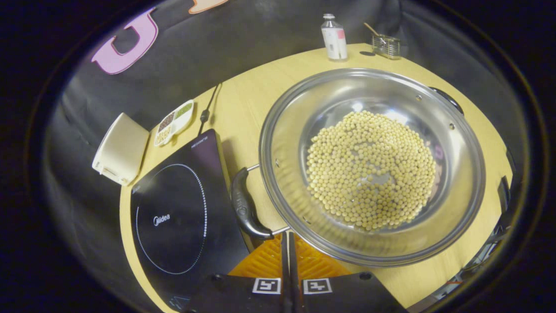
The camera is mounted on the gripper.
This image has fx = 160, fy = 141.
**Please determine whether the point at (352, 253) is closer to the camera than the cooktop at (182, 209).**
yep

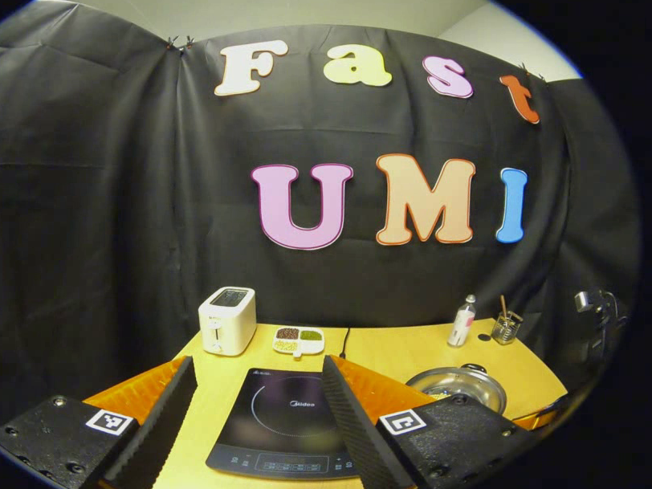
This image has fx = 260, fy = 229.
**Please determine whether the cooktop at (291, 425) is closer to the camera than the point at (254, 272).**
yep

